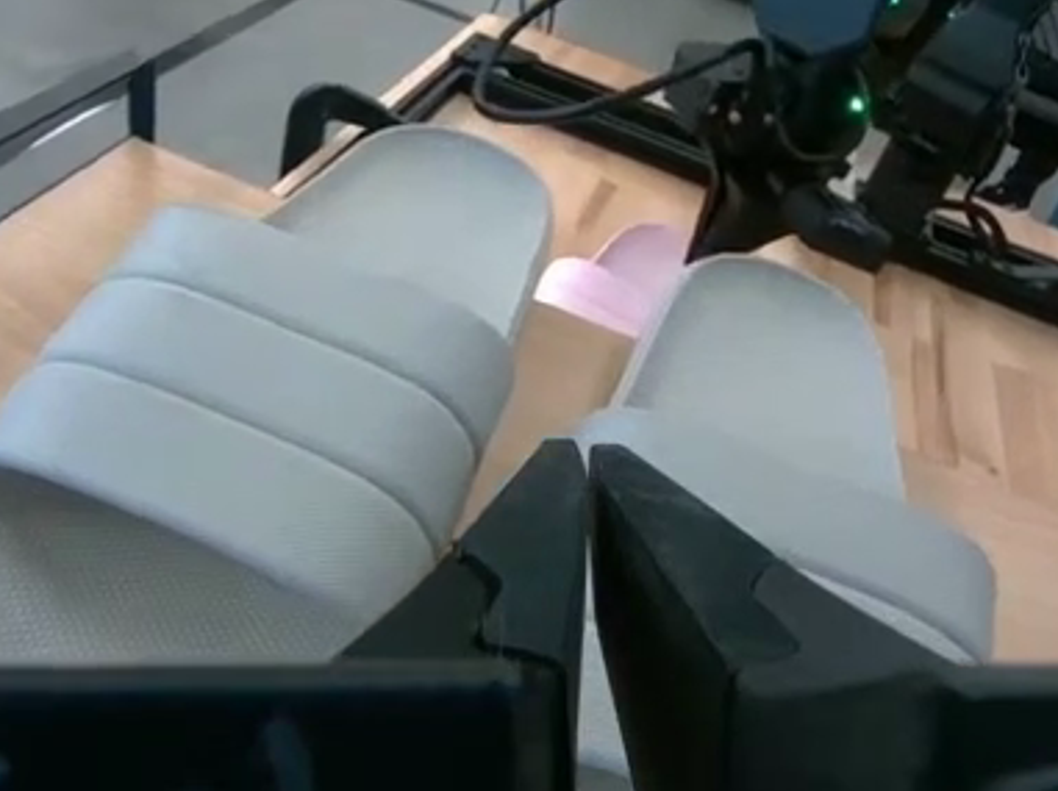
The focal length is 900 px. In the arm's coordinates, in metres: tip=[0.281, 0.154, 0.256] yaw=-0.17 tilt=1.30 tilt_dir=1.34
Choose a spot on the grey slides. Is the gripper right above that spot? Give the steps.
Grey slides: at (251, 414)
Where the gripper would land: below the image
Offset right in the image ≈ -0.053 m
Offset up in the image ≈ 0.061 m
Image right, in the arm's axes = (cos(yaw), sin(yaw)) = (cos(-0.17), sin(-0.17)) = (0.986, -0.169)
Image up, in the arm's axes = (-sin(yaw), cos(yaw)) = (0.169, 0.986)
Move = offset right * image right + offset up * image up = -0.053 * (0.986, -0.169) + 0.061 * (0.169, 0.986) = (-0.042, 0.069) m
Goal = tip + move = (0.281, 0.154) + (-0.042, 0.069) = (0.239, 0.223) m
Distance to move = sqrt((-0.042)^2 + 0.069^2) = 0.081 m
Lined up (within 0.02 m)? 0.081 >= 0.02, so no
